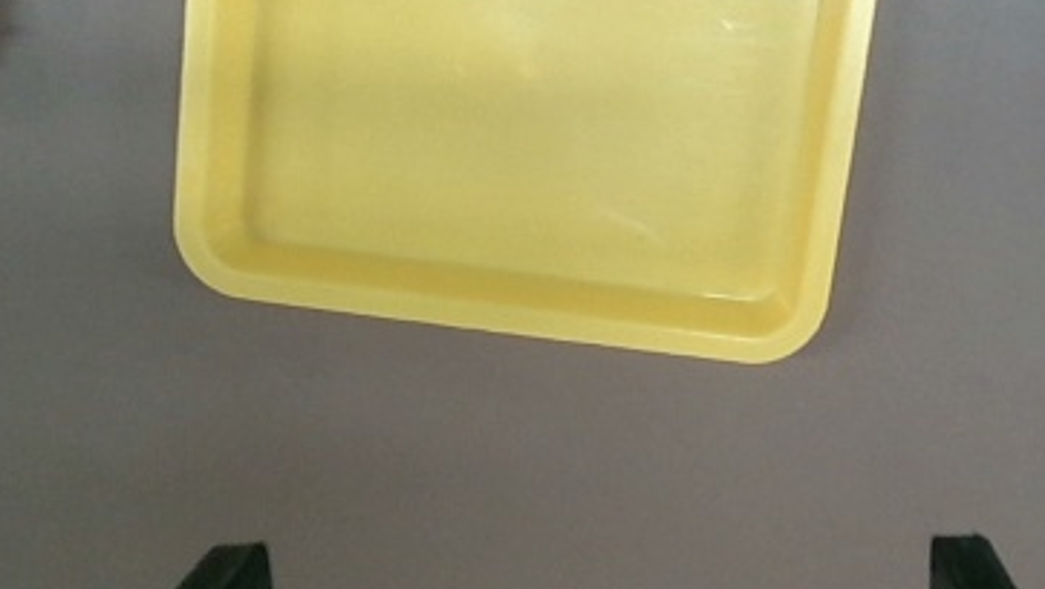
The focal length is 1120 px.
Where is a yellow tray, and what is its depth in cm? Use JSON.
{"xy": [526, 53], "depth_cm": 57.2}
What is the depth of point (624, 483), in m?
0.610
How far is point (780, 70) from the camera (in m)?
0.573
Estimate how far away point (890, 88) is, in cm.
57.3
